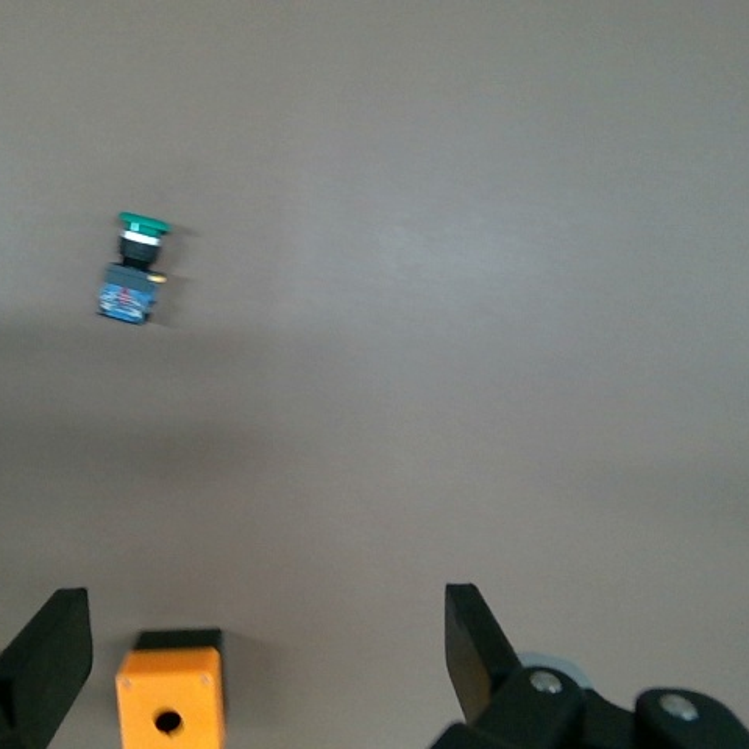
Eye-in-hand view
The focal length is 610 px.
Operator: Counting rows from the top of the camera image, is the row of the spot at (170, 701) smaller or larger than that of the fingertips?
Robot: larger
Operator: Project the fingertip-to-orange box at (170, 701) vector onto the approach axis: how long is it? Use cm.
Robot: roughly 26.5 cm
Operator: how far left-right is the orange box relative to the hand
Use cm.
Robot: 9.0 cm to the left
